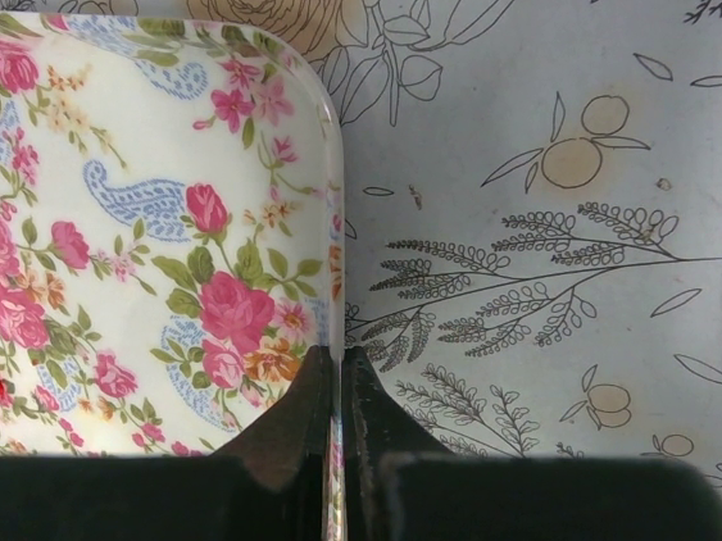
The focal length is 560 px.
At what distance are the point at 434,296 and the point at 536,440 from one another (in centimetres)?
5.0

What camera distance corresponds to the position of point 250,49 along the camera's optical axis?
122 mm

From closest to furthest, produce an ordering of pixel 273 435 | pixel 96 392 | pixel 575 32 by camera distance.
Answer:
1. pixel 273 435
2. pixel 575 32
3. pixel 96 392

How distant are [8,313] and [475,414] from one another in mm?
164

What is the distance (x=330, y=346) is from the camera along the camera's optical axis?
0.143 m

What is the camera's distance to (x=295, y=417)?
0.094m

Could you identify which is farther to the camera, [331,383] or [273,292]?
[273,292]

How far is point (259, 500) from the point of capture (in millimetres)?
40

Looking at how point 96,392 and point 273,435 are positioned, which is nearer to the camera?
point 273,435

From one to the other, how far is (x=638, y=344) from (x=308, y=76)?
0.096 m

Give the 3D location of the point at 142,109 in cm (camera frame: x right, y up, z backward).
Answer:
(-5.4, 4.0, -13.7)

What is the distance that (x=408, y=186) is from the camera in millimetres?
130

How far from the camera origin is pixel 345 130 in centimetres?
12.9

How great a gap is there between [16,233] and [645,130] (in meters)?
0.176

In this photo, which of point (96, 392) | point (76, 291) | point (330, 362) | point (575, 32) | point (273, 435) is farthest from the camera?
point (96, 392)

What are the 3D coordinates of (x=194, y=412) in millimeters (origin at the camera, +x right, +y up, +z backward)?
(-56, -47, -181)

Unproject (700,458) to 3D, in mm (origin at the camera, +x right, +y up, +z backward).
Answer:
(83, -46, -136)

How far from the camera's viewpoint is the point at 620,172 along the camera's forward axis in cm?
11.4

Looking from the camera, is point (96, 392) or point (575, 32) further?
point (96, 392)

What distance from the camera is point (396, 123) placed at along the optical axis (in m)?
0.125

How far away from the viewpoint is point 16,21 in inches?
5.20

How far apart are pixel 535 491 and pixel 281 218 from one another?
113mm

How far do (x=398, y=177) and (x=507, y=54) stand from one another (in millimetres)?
34
